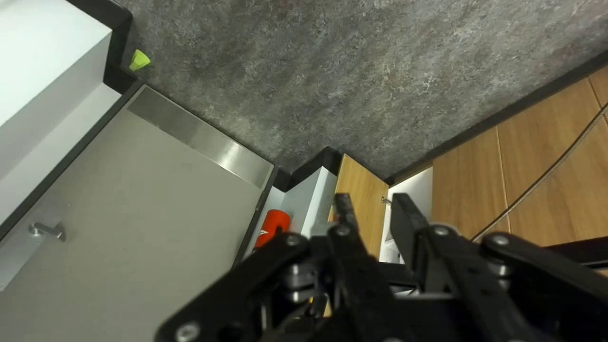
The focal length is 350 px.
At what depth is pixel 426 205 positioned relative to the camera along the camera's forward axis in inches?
69.73

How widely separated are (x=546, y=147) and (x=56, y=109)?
2.02 meters

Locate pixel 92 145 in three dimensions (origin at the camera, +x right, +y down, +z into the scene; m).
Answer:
(-1.053, -0.132, 1.727)

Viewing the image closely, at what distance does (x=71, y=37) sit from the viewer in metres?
1.50

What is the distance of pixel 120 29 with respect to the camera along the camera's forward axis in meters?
1.70

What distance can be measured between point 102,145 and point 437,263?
1.96m

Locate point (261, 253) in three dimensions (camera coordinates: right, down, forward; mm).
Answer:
(-14, 26, 113)

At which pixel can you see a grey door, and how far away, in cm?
(180,228), 180.6 cm

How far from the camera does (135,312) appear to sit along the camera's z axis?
1546 millimetres

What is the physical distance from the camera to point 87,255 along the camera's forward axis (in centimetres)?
152.9

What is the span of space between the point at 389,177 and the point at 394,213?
2.00m

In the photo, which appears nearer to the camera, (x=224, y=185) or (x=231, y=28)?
(x=231, y=28)

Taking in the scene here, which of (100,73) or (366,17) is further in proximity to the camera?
(100,73)

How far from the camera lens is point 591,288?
96 millimetres

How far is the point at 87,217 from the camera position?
5.209 feet

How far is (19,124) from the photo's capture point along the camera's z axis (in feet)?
4.34

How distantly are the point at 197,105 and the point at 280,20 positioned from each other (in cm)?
80.3

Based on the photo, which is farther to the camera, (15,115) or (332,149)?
(332,149)
